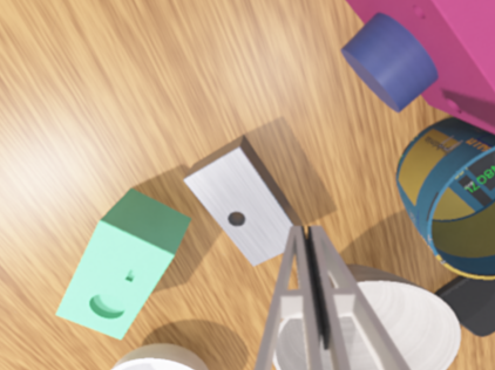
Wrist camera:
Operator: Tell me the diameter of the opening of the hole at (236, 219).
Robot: 0.01m
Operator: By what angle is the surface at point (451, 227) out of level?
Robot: 82 deg
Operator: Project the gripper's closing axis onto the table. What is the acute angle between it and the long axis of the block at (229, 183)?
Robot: 60 deg
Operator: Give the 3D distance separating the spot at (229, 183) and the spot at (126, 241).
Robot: 0.07m
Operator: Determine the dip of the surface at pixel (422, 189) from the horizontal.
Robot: 88 deg
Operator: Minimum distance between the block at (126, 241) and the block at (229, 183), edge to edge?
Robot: 0.03m
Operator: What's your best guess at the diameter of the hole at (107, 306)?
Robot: 0.02m
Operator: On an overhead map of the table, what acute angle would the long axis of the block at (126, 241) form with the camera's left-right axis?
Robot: 60 deg
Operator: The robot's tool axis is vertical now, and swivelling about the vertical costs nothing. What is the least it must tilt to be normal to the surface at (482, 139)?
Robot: 89 deg
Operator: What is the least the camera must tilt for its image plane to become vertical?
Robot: 63 deg
